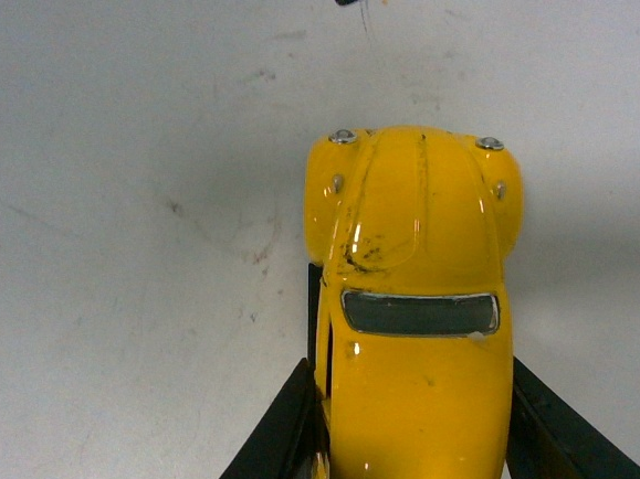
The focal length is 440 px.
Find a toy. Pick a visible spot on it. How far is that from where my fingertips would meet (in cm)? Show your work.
Where the fingertips would meet: at (383, 368), depth ≈ 10.0 cm
Toy: at (412, 209), depth ≈ 8.4 cm
Ahead = object depth - fingertip depth = 8.4 - 10.0 = -1.6 cm
Right of the fingertips ≈ 0.4 cm
Down from the fingertips ≈ -3.4 cm
Straight-line distance = √(ahead² + right² + down²) = √((-1.6)² + 0.4² + (-3.4)²) = 3.8 cm
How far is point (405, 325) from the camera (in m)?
0.080
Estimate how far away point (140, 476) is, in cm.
11.3
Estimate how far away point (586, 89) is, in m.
0.120
